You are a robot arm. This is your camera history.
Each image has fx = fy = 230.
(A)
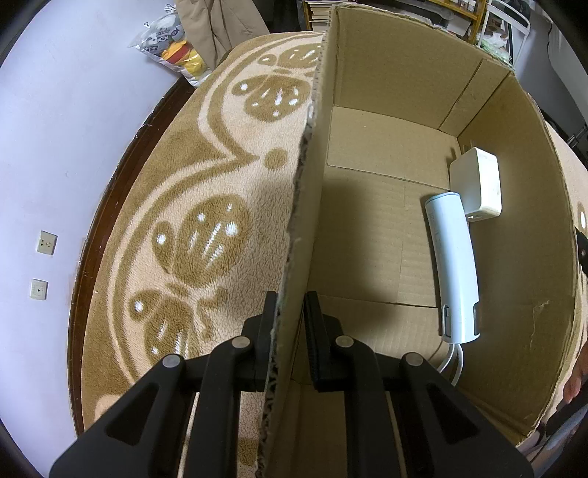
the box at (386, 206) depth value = 0.161 metres
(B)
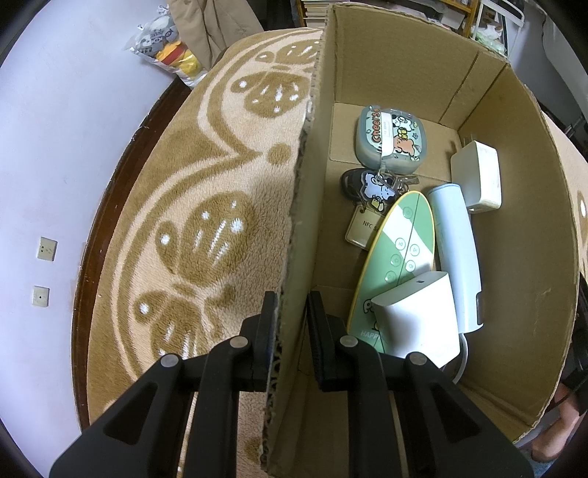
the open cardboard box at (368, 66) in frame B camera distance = 0.130 metres
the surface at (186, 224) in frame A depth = 0.200 metres
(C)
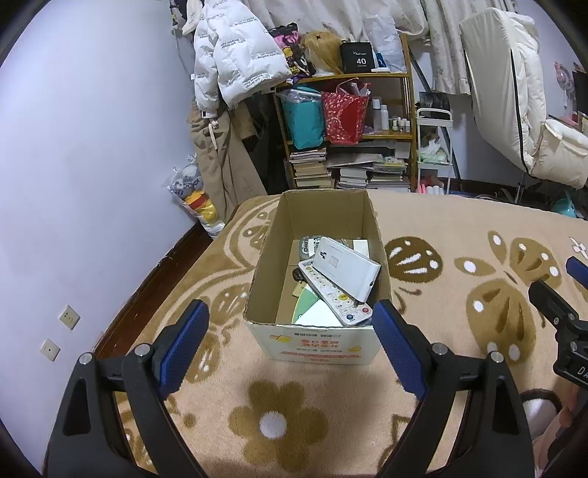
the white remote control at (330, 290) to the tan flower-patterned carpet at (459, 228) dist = 0.329 metres
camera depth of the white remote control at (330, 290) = 0.289 metres
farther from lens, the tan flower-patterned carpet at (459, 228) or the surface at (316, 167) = the surface at (316, 167)
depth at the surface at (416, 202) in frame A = 0.158 metres
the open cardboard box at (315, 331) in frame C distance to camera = 0.189 metres
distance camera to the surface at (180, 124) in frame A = 0.249 metres
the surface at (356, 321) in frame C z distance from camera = 0.240 metres
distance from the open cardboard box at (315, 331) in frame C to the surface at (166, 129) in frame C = 1.296 metres
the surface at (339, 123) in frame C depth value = 0.903 metres
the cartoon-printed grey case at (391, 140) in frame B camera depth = 0.141 metres
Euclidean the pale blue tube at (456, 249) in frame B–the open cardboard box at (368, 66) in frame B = 0.151 metres
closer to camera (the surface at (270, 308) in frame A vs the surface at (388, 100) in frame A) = the surface at (270, 308) in frame A
